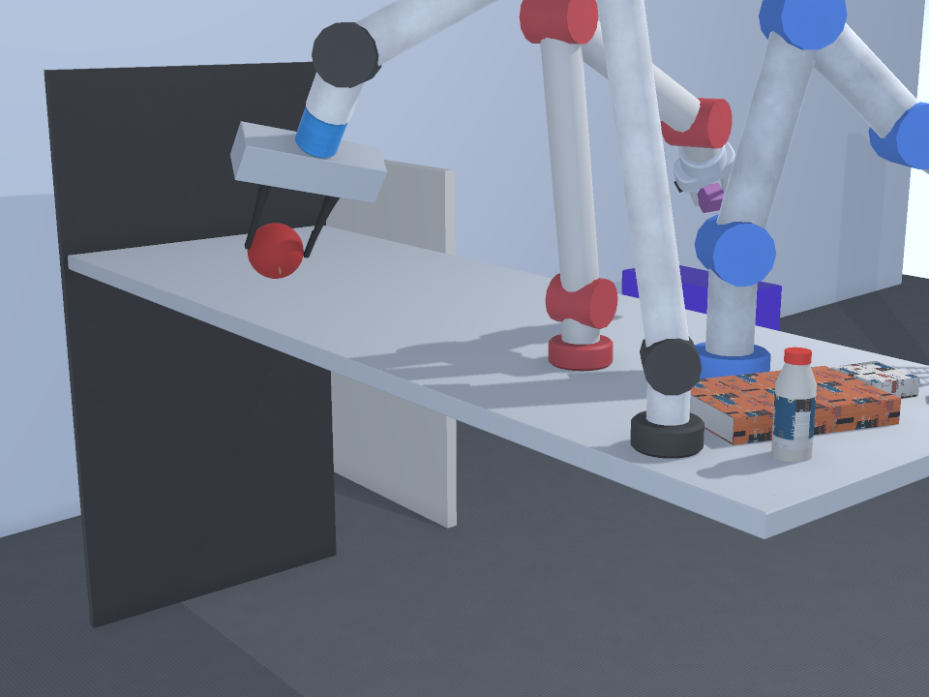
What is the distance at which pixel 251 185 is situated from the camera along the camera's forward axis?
295.2cm

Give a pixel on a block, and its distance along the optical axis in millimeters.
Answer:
[710, 197], 2067 millimeters

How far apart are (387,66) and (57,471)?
1583 mm

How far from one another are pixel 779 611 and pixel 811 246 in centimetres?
322.7

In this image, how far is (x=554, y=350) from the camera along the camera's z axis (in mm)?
1843

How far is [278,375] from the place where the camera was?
3.098 m

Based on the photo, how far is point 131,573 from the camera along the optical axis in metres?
2.957

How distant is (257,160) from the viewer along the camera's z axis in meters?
1.359

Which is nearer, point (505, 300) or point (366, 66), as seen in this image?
point (366, 66)

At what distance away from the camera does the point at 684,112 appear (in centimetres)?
182.9

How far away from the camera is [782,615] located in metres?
2.978

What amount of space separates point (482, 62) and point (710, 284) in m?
2.693

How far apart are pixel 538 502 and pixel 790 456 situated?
222.9 centimetres

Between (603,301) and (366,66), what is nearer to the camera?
(366,66)

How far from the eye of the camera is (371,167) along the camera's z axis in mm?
1403

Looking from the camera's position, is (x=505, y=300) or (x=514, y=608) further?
(x=514, y=608)

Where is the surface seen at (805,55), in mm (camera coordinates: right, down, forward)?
(443, -380, 1679)

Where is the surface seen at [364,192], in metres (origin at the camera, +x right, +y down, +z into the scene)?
(-0.110, -0.172, 1.422)
